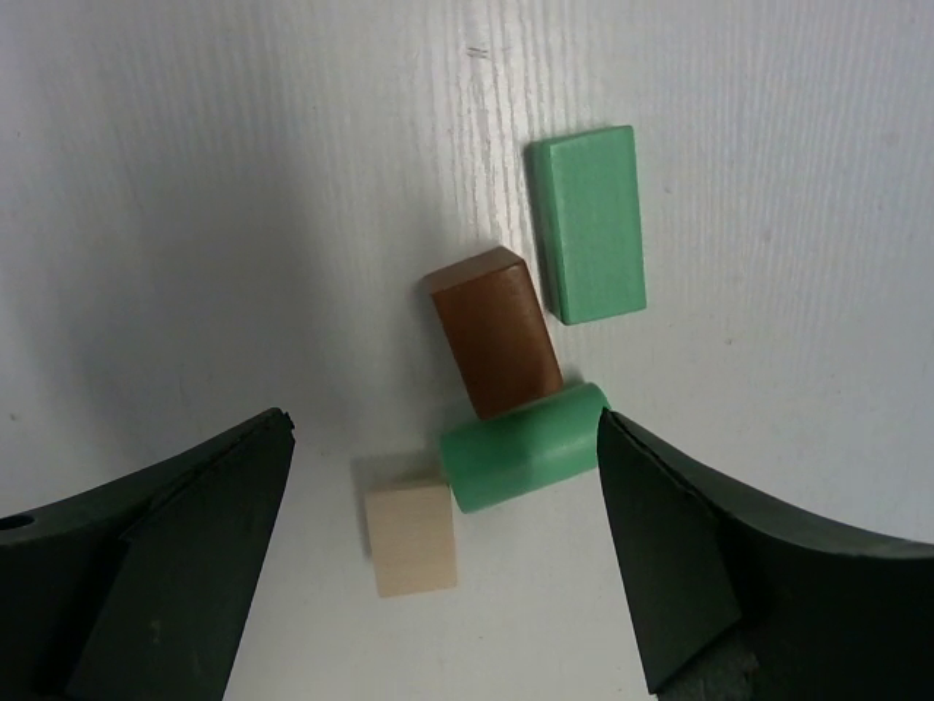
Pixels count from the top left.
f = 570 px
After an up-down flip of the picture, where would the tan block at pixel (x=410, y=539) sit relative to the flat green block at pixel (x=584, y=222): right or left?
left

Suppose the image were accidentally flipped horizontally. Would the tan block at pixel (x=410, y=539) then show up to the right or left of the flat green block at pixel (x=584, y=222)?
right

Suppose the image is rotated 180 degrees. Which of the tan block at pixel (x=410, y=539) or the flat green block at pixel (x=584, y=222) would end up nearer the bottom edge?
the flat green block

